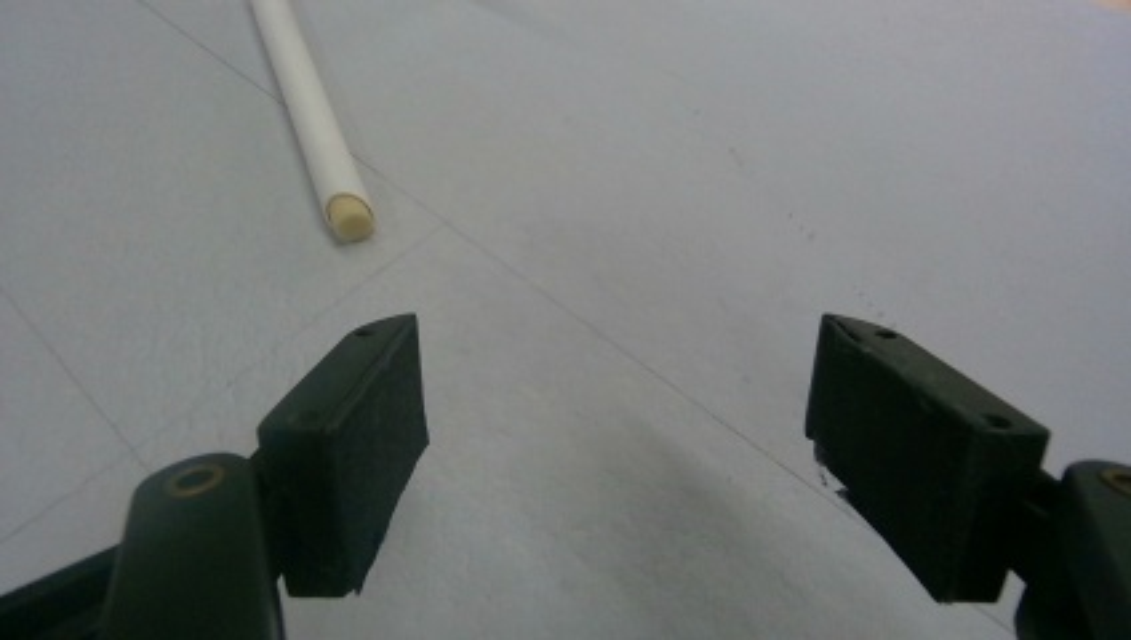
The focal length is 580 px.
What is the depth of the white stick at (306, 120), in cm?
18.0
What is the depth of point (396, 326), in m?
0.090
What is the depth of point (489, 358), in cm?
14.4
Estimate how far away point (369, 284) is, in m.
0.154
